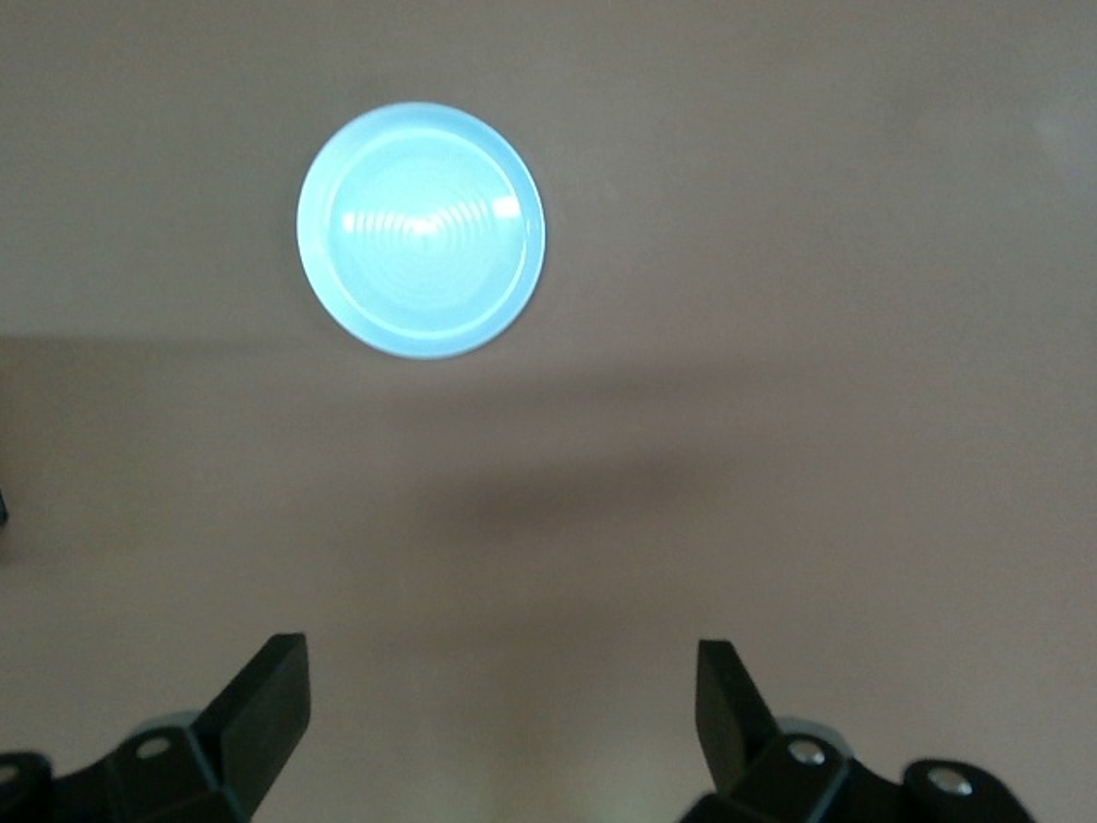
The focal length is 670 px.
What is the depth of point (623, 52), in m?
0.494
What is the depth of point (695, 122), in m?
0.507
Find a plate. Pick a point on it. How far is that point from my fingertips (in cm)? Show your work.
Where the fingertips would meet: at (509, 655), depth ≈ 16.4 cm
Plate: at (420, 215), depth ≈ 50.9 cm
Forward = object depth − fingertip depth = 50.9 − 16.4 = 34.5 cm
Right of the fingertips ≈ -9.1 cm
Down from the fingertips ≈ -21.3 cm
Total distance = √(forward² + right² + down²) = √(34.5² + (-9.1)² + (-21.3)²) = 41.6 cm
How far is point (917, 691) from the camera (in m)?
0.620
